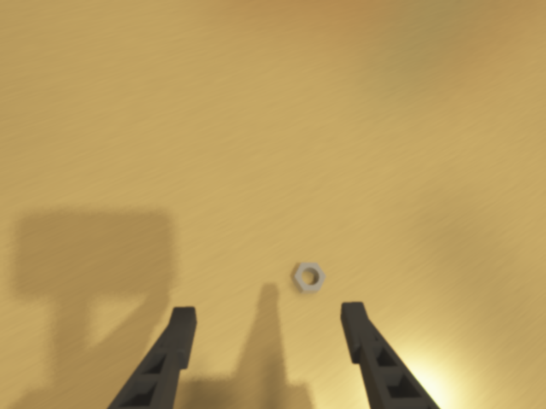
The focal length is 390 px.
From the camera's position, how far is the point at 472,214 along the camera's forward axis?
266 mm

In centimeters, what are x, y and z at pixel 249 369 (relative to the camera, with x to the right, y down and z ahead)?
(-1.3, 8.6, 20.4)

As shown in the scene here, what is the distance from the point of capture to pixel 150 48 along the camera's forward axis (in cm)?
29.0

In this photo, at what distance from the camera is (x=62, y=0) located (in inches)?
11.77

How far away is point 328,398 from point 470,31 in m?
0.334

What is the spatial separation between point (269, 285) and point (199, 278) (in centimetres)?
4.0

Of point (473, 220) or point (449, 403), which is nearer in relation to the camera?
point (449, 403)

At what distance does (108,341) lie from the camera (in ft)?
0.657

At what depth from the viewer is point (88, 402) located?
0.187 m

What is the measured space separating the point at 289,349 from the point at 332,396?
1.27 inches

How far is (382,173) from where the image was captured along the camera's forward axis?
270mm

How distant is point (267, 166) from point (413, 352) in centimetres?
14.3

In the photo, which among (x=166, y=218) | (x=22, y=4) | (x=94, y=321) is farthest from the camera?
(x=22, y=4)

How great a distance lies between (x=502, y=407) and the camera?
0.214 meters

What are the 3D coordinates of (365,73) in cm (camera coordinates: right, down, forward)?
(7.4, -10.4, 31.0)

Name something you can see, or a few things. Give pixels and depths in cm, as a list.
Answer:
- nut (316, 273): 22.6 cm

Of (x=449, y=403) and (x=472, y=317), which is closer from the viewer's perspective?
(x=449, y=403)

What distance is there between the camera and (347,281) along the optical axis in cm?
23.3
